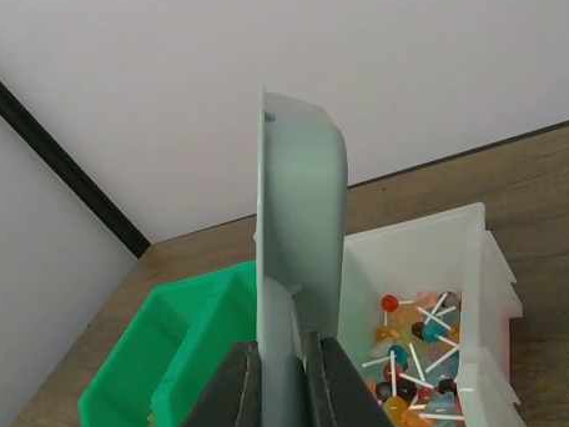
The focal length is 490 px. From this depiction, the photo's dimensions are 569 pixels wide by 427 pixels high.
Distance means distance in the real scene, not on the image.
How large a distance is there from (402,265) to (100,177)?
0.658 meters

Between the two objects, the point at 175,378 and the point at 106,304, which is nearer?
the point at 175,378

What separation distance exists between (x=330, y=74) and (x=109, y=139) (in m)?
0.412

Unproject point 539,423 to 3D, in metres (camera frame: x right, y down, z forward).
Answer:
(0.146, 0.121, 0.285)

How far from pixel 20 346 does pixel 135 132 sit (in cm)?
38.1

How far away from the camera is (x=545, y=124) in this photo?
51.6cm

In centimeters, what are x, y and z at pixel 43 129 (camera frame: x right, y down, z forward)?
(-42.4, -14.8, 83.7)

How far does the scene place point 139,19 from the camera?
613 millimetres

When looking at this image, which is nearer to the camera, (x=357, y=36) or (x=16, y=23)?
(x=357, y=36)

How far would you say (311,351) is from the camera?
87 millimetres

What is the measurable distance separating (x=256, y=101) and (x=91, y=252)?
46.1 centimetres

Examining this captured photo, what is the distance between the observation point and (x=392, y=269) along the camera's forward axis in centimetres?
38.9

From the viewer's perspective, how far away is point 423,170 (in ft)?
1.842

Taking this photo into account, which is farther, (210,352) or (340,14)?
(340,14)

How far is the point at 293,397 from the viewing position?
8.5 cm

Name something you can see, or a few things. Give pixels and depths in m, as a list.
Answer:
- black post (1, 105): 0.795 m

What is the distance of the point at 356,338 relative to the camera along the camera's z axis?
36.8cm

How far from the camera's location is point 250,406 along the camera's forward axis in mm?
69
